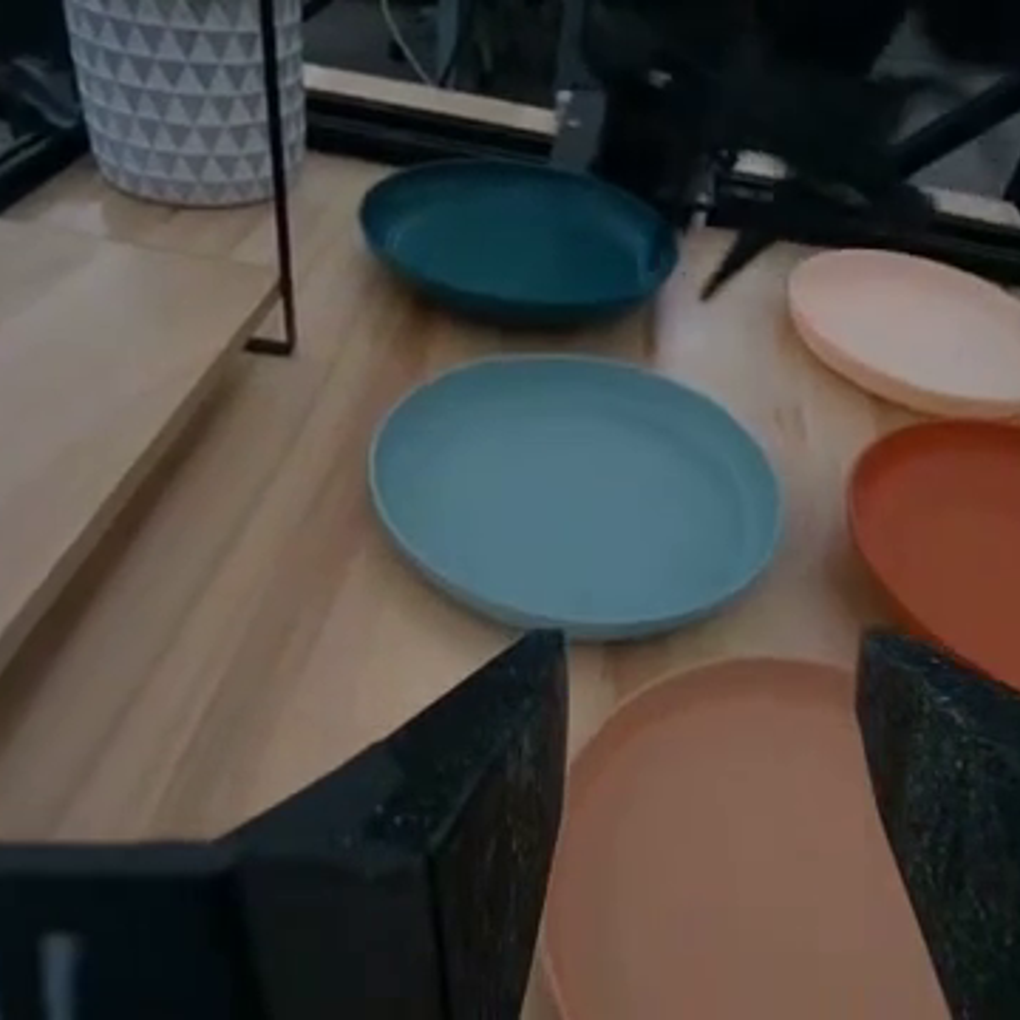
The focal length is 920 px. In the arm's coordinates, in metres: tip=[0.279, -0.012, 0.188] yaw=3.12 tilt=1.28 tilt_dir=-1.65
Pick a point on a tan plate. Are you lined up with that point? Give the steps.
Tan plate: at (723, 851)
Going straight down, the gripper lands: below the picture
Offset right in the picture ≈ 0.049 m
Offset up in the picture ≈ 0.100 m
Picture right, in the arm's axes = (cos(yaw), sin(yaw)) = (cos(3.12), sin(3.12)) = (-1.000, 0.022)
Picture up, in the arm's axes = (-sin(yaw), cos(yaw)) = (-0.022, -1.000)
Move = offset right × picture right + offset up × picture up = 0.049 × (-1.000, 0.022) + 0.100 × (-0.022, -1.000) = (-0.051, -0.099) m
New position = tip + move = (0.279, -0.012) + (-0.051, -0.099) = (0.228, -0.111) m
Length of the move = √((-0.051)² + (-0.099)²) = 0.111 m
Lined up (within 0.02 m)? 0.111 ≥ 0.02, so no
